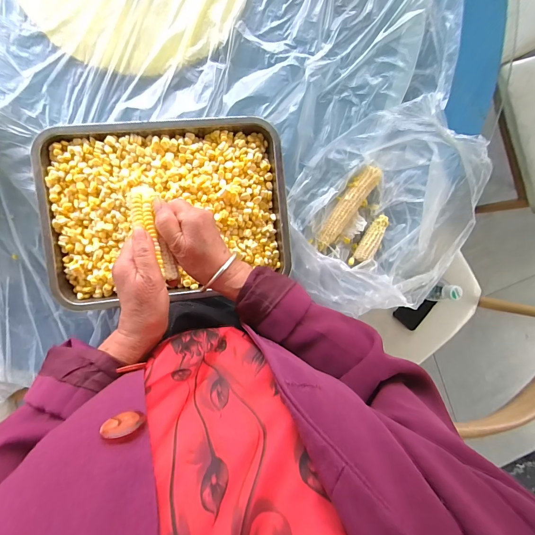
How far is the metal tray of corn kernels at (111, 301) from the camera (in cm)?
48.3
